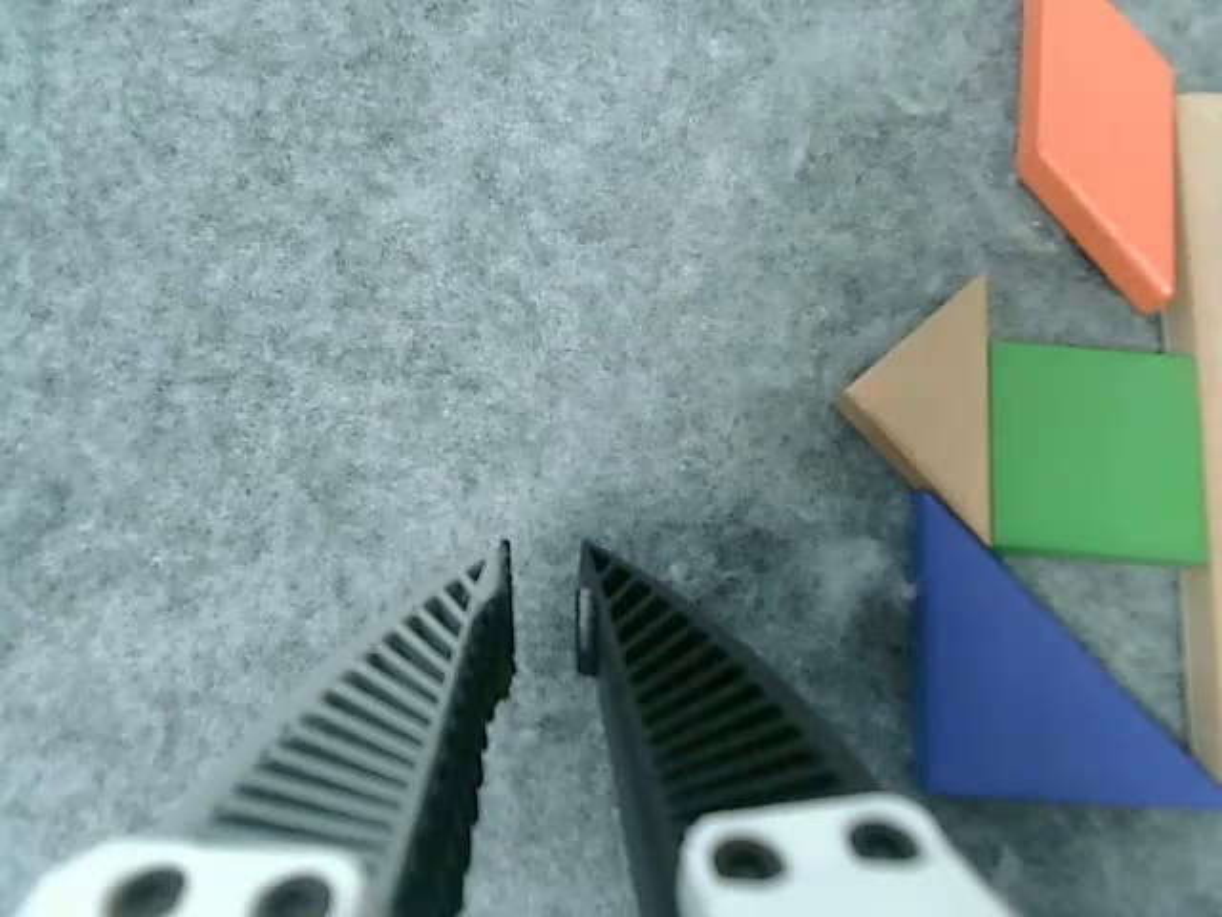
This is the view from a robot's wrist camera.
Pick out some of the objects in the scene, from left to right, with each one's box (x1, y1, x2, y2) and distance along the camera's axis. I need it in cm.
1. tan wooden triangle block: [836, 275, 991, 544]; 14.5 cm
2. blue triangle block: [913, 493, 1222, 808]; 13.6 cm
3. green square block: [989, 342, 1207, 565]; 14.3 cm
4. orange parallelogram block: [1016, 0, 1176, 313]; 15.6 cm
5. tan wooden triangle block: [1163, 94, 1222, 779]; 15.1 cm

